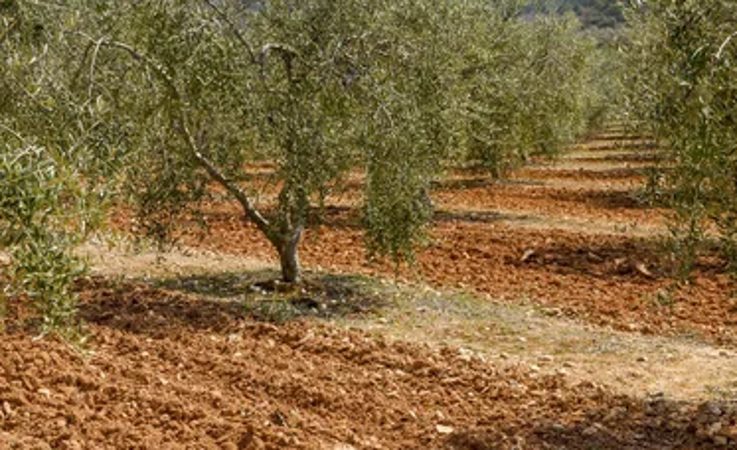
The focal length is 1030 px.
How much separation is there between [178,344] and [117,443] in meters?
2.89

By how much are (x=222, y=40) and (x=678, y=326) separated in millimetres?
6477

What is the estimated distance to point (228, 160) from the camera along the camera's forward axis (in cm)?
1310

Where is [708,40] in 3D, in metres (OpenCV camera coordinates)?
(2.51, -1.37, 7.48)

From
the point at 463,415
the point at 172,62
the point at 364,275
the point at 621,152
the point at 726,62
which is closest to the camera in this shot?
the point at 726,62

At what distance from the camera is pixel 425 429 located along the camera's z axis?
28.7ft

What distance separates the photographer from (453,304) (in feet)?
44.2

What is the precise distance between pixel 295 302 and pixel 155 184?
2260mm

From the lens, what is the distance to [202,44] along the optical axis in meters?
11.5

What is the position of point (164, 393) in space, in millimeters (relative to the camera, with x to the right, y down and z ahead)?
(-1766, 1467, 9114)

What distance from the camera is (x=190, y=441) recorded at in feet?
26.6

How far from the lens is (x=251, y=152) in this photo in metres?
13.3

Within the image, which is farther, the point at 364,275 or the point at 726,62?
the point at 364,275

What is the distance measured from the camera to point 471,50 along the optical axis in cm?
2188

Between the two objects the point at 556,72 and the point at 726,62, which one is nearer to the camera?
the point at 726,62

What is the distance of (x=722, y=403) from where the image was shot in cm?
936

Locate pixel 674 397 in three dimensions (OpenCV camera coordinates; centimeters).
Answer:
(288, 163, 963)

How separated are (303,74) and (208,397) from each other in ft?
15.6

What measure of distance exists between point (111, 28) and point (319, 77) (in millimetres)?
2485

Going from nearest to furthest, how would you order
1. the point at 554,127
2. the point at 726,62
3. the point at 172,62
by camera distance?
1. the point at 726,62
2. the point at 172,62
3. the point at 554,127

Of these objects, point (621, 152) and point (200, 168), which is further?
point (621, 152)

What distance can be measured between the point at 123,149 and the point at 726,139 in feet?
17.0

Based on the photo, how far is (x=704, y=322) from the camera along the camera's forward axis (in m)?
12.7
